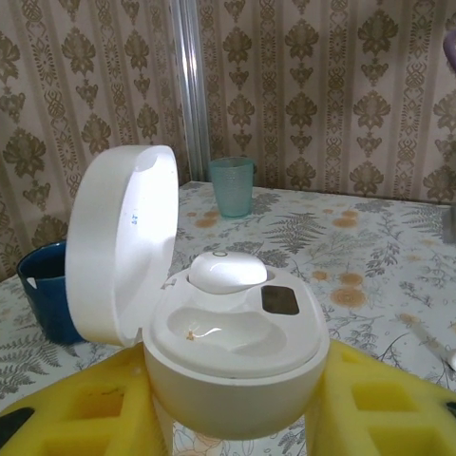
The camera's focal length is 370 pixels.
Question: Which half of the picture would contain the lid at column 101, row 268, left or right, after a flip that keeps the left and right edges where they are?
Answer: left

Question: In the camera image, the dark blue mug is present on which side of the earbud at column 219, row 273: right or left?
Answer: left

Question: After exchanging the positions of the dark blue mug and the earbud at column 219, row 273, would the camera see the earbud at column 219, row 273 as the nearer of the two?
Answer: no

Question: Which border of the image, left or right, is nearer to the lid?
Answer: left

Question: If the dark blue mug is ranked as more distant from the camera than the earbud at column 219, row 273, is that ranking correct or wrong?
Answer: correct

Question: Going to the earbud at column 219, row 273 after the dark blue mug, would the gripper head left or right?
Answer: right

